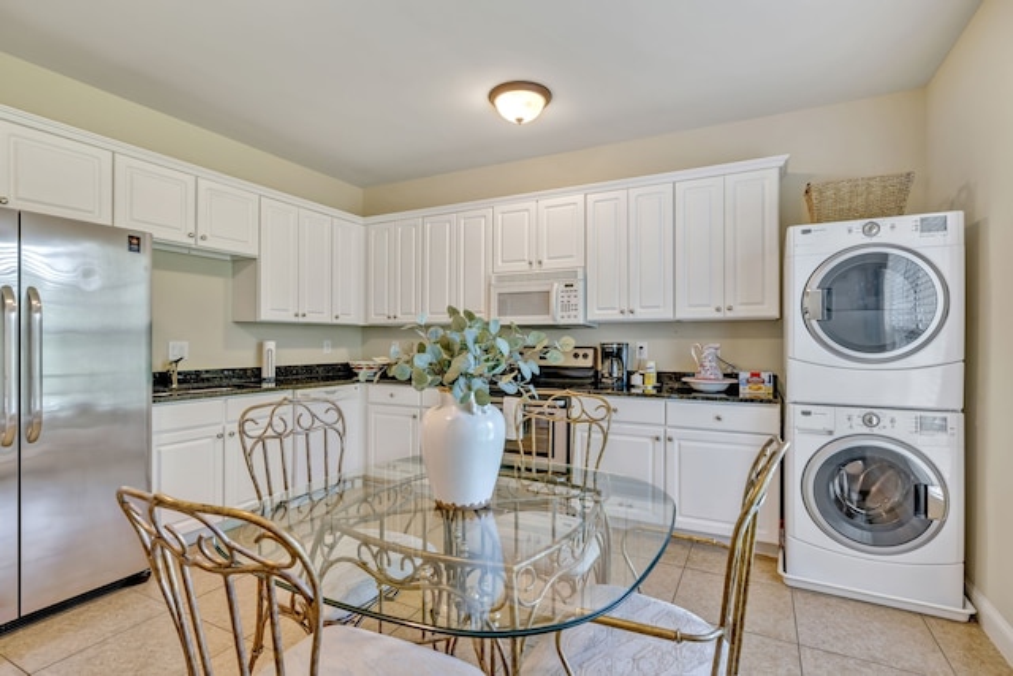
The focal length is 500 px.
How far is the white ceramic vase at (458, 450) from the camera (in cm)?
149.6
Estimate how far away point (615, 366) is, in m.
3.50
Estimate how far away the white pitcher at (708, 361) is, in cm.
321.1
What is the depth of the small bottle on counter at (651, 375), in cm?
337.5
